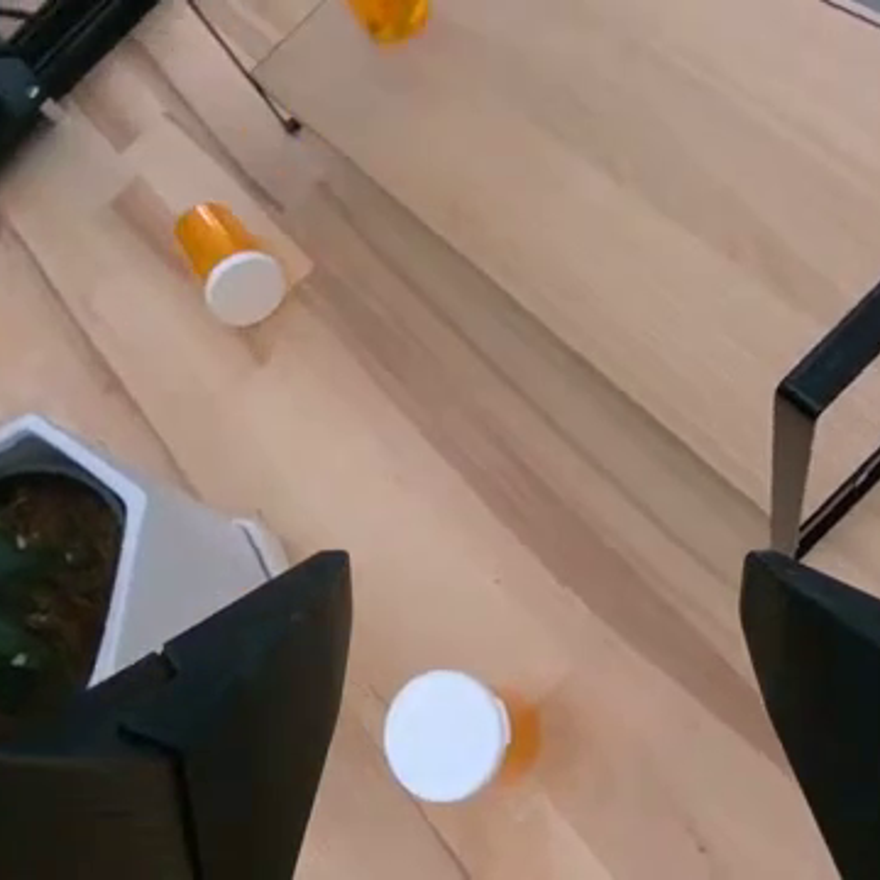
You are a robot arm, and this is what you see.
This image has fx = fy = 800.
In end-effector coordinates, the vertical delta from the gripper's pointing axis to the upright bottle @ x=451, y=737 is 0.141 m down.
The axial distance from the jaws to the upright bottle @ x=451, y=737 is 0.133 m.
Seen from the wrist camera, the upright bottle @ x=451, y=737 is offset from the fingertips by 0.020 m left.
